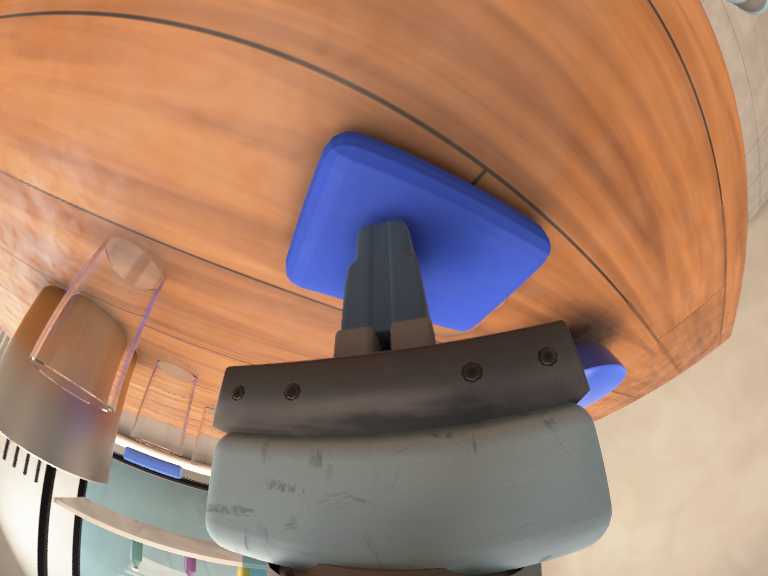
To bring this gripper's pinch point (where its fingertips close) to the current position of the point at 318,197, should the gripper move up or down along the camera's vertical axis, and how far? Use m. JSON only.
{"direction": "up", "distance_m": 0.023}

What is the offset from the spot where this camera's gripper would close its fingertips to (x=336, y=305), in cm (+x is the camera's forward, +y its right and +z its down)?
(8.2, -3.8, 2.7)

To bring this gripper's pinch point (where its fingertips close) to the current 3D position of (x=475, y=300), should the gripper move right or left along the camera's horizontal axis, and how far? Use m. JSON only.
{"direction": "right", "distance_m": 0.049}

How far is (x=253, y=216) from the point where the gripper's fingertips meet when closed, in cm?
8.4

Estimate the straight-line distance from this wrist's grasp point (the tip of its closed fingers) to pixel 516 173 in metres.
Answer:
0.079

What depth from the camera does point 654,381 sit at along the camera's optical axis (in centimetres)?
46.5

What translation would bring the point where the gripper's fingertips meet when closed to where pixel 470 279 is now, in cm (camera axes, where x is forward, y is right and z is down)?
(1.9, 4.2, 1.0)

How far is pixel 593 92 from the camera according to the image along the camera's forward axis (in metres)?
0.095

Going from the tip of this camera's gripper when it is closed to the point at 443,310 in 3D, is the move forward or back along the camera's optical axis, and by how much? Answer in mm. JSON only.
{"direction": "forward", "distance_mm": 39}

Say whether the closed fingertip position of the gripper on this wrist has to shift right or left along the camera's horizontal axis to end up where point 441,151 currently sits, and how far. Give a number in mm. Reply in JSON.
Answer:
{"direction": "right", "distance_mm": 24}

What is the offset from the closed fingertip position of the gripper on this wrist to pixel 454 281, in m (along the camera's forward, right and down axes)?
(0.020, 0.034, 0.011)

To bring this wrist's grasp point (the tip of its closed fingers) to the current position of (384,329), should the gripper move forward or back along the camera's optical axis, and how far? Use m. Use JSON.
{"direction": "back", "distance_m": 0.048}

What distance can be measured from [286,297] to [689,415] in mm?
2407

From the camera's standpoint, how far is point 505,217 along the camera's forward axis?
0.127 meters

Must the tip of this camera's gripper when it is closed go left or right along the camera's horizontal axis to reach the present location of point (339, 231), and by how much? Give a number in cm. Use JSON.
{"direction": "left", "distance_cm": 2.3}

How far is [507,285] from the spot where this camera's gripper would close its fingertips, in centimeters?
7.1

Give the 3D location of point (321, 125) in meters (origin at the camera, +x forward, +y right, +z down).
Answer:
(0.116, -0.028, -0.073)

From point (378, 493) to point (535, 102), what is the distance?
0.155 metres

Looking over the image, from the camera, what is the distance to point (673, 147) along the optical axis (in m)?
0.104

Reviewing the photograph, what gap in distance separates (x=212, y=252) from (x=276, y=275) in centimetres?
4.7
